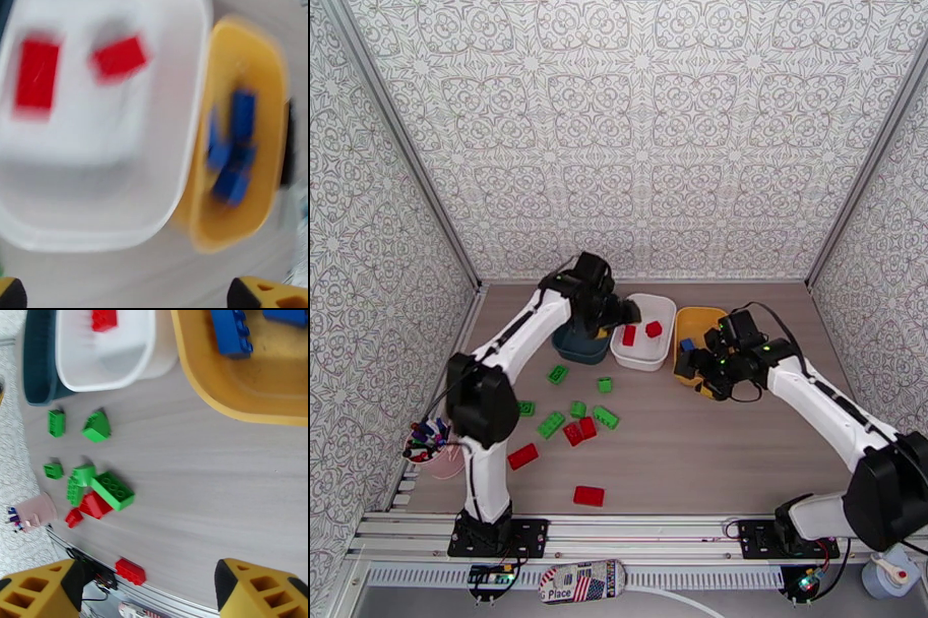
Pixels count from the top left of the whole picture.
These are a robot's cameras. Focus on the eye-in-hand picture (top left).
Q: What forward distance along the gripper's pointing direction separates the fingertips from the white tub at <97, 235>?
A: ~100 millimetres.
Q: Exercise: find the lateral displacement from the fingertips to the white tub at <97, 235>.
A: Left by 17 millimetres.
